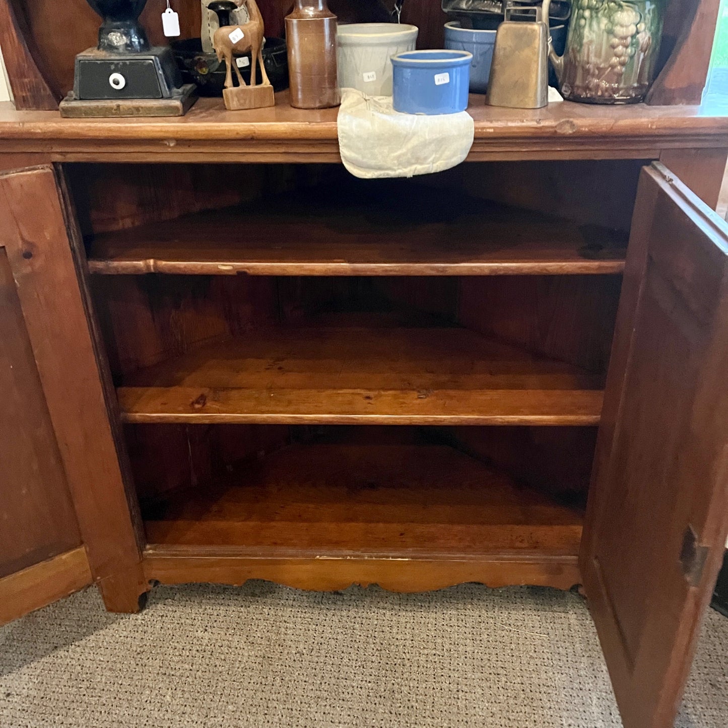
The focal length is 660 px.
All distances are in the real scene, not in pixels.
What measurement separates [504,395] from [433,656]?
526 millimetres

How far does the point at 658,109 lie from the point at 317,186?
28.4 inches

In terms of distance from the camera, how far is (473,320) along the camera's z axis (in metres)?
1.48

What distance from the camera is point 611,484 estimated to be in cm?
112

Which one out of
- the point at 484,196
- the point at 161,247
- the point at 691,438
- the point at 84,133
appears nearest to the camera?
the point at 691,438

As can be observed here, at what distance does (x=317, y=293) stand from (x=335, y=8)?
23.8 inches

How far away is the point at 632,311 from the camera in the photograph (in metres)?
1.01

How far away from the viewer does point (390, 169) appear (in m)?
0.94

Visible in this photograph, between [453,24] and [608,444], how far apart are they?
758mm

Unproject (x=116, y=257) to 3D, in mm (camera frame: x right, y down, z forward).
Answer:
(-414, -179, 1109)

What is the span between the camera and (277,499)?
1482 millimetres

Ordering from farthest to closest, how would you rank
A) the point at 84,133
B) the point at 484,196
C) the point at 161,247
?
the point at 484,196, the point at 161,247, the point at 84,133

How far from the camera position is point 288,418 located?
46.5 inches

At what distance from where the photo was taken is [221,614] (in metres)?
1.38

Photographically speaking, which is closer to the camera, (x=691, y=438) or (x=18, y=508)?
(x=691, y=438)

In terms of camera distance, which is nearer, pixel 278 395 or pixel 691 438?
pixel 691 438

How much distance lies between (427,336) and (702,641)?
819mm

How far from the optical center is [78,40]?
3.60 feet

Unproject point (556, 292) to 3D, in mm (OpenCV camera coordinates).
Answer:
(386, -144, 1332)

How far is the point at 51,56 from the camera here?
1092mm

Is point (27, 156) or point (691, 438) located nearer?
point (691, 438)

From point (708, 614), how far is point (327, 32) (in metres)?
1.32

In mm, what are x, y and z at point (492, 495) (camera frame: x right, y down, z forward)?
(286, 293, 1477)
